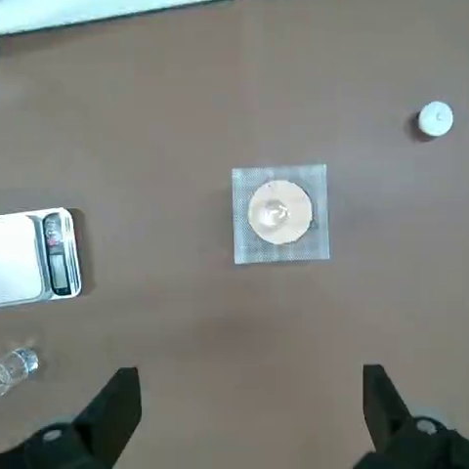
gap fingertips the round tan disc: 0.352 m.
